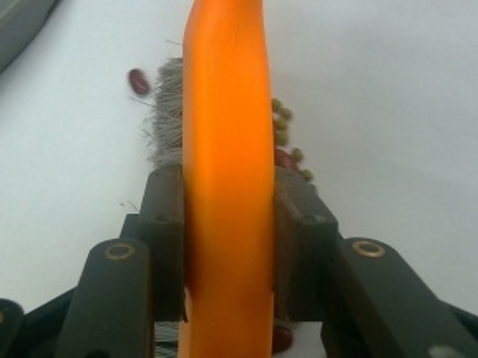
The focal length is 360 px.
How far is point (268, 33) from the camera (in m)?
0.161
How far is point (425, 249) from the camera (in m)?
0.121
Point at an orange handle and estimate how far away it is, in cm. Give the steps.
Location: (228, 141)
Edge pixels: (186, 198), (271, 199)
Size in the image = √((271 - 186)² + (199 - 198)²) = 85 px
Actual size ≈ 2.0 cm
Distance = focal length · actual size / size in the image = 360 · 2.0 / 85 = 8.5 cm
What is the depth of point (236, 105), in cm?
8.1
